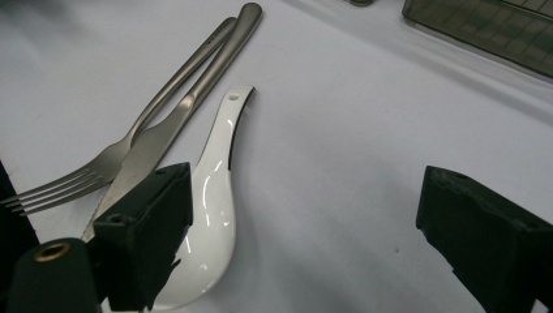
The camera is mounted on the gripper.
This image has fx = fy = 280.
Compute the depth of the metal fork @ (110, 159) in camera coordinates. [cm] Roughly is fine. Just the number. 17
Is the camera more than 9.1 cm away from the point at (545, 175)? yes
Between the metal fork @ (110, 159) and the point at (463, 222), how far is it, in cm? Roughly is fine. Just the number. 18
